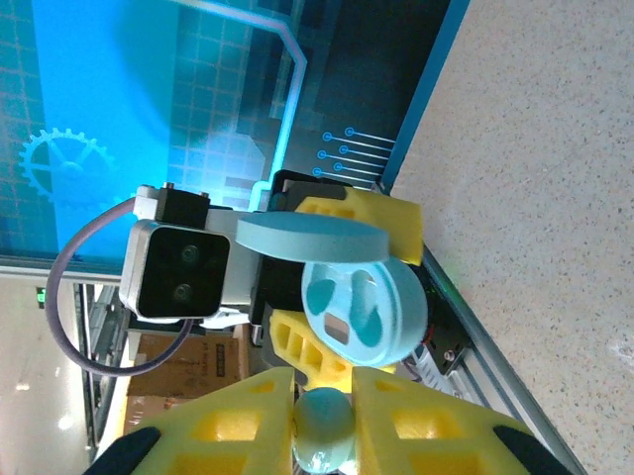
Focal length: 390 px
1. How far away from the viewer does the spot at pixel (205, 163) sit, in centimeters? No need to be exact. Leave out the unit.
72
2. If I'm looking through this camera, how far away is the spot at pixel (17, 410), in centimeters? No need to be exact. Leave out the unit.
405
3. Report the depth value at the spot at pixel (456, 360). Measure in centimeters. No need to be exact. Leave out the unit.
49
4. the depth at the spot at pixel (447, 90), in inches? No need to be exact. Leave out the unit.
24
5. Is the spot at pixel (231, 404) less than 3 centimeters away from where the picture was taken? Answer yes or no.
no
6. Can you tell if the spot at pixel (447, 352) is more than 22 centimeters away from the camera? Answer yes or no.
yes
